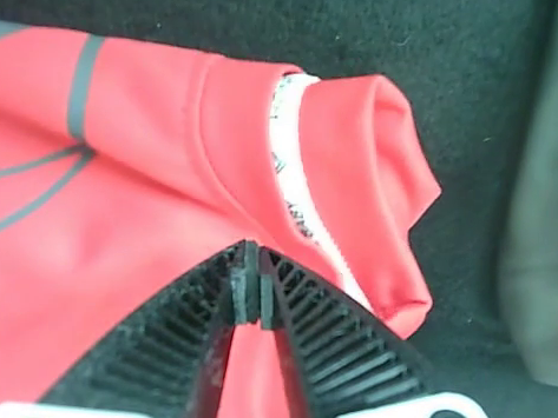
[request] Which one is less deep in the scene, pixel x=401, y=363 or pixel x=499, y=305?
[reply] pixel x=401, y=363
[request] the camera and pixel x=551, y=245 less than 300mm apart? (Y/N)
[reply] Y
[request] How far is pixel x=466, y=313 located from pixel x=401, y=363 (mm)?
[reply] 91mm
[request] How far does pixel x=498, y=99 lie from the point of view of this shot (mm)?
[reply] 162mm
[request] i need the depth for pixel x=510, y=294
[mm]
[reply] 167mm
[request] Tell me how far into the scene pixel x=422, y=118 sits, measured from the camera. [mm]
[reply] 162mm
[request] How far does pixel x=551, y=245 sit from pixel x=510, y=294 (mm)?
[reply] 22mm
